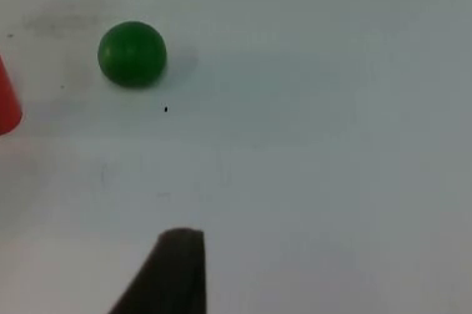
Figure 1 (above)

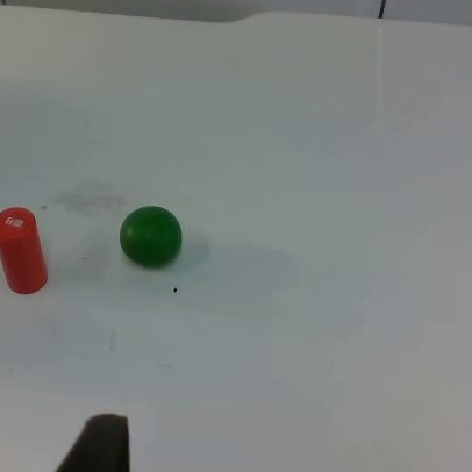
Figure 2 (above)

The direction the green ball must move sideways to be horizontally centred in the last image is right.
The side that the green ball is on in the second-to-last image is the left.
